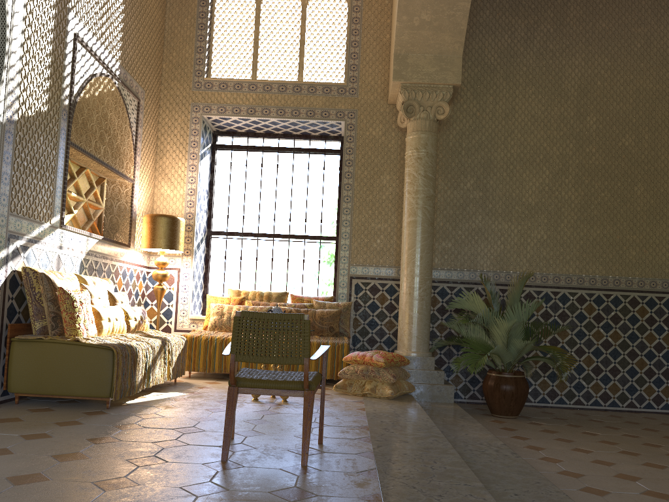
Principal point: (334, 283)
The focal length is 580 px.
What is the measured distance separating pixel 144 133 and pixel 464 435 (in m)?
7.76

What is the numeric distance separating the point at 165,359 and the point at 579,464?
18.0 feet

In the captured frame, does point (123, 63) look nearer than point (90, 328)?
No

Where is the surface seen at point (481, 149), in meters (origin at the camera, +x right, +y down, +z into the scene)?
(2.85, -2.60, 11.23)

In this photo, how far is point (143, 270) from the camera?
10954 millimetres

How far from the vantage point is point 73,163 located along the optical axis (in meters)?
8.66

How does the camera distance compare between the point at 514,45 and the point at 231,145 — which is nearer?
the point at 514,45

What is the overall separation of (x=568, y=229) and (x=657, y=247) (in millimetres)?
1713

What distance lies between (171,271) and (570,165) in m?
7.99

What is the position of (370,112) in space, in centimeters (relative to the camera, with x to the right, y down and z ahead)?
(70, -333, 1131)

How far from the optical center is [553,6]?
37.2ft

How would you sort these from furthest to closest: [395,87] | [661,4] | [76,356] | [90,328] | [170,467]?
[661,4], [395,87], [90,328], [76,356], [170,467]

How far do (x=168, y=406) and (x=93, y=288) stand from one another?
2.06 metres

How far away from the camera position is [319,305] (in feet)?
35.1

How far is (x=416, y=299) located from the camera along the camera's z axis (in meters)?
10.2

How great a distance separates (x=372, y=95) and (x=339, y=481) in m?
8.80

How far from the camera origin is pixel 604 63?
1126 cm

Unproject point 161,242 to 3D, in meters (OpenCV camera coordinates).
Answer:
(-3.04, -0.72, 10.12)

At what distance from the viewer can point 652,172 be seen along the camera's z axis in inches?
438

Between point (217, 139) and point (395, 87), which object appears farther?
point (217, 139)

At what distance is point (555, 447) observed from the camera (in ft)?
24.6

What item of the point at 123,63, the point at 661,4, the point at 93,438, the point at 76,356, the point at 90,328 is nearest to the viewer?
the point at 93,438

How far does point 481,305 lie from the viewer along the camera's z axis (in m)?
9.83
